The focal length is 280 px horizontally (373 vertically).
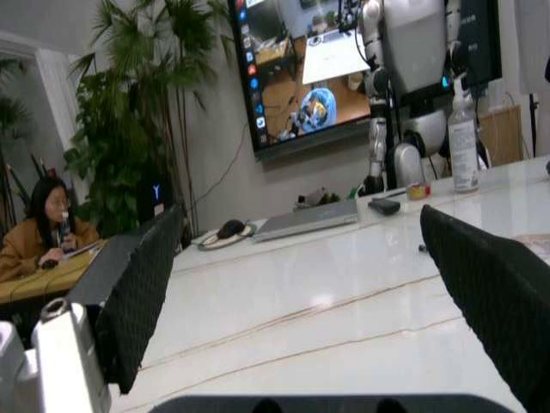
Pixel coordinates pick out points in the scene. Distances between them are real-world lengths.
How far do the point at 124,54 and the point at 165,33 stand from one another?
0.661 metres

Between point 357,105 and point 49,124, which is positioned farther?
point 49,124

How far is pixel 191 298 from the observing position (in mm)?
622

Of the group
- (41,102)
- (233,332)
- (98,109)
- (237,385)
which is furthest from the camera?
(41,102)

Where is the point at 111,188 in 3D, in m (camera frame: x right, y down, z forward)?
(-1.452, -0.118, 2.503)

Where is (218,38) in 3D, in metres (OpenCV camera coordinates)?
(-0.503, -1.184, 2.616)

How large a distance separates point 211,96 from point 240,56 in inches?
16.72

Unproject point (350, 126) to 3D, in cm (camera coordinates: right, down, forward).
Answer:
(65.9, -50.9, 235.5)

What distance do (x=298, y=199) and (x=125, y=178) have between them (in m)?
1.536

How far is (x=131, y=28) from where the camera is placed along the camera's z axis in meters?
2.297

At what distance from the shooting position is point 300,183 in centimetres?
264.7

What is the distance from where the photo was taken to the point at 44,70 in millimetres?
2534

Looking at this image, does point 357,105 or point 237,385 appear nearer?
point 237,385

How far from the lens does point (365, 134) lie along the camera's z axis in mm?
2435

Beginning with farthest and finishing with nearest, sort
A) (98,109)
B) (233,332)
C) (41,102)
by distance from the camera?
(41,102)
(98,109)
(233,332)

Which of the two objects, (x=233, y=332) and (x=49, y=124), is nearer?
(x=233, y=332)

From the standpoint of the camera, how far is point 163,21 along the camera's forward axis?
2487mm

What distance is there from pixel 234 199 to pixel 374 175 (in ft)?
6.297

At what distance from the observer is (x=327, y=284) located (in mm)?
513

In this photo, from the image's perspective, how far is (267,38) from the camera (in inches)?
94.96

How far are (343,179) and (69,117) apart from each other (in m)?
2.642

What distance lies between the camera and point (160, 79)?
2457mm

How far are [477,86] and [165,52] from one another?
2670 mm
